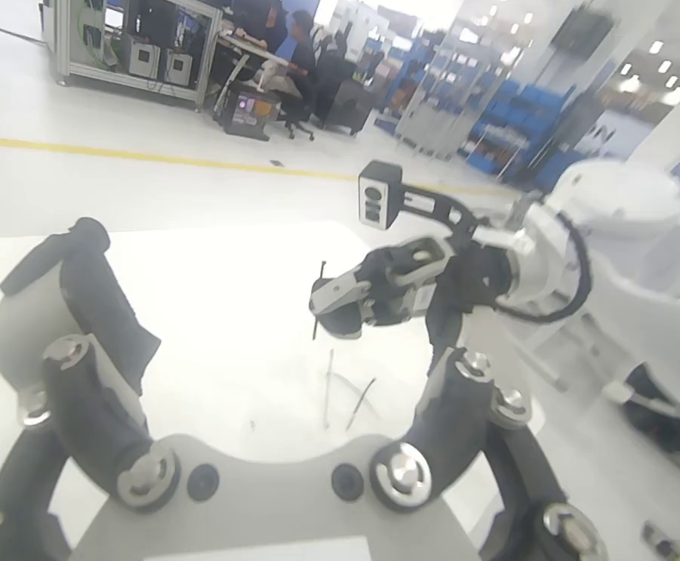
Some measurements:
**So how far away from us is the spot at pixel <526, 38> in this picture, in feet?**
Approximately 18.3 ft

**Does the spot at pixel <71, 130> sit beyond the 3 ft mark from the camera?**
Yes

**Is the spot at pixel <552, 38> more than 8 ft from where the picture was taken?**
Yes

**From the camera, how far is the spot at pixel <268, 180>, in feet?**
Approximately 8.3 ft

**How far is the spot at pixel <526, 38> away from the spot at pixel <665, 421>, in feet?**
Approximately 19.6 ft

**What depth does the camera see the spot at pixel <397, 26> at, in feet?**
Approximately 17.2 ft

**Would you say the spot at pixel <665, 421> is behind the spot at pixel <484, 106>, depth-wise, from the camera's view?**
No

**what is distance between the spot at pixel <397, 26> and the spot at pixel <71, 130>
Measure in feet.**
Approximately 17.5 ft

